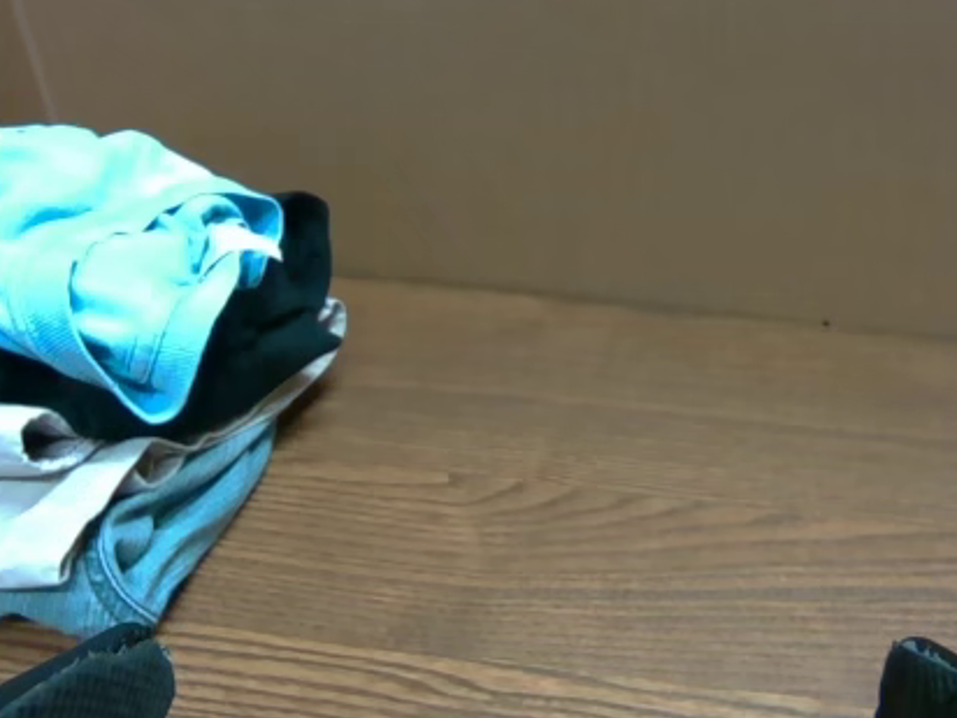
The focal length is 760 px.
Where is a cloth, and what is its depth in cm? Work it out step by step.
Location: (159, 528)
Edges: (102, 516), (157, 618)
Apparent span = √((157 - 102)² + (618 - 516)²) = 116 px
Actual span ≈ 4.5 cm
Depth = focal length · actual span / apparent span = 760 · 4.5 / 116 = 29.5 cm
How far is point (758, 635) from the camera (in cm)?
32.2
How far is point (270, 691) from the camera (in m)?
0.283
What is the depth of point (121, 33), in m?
0.547
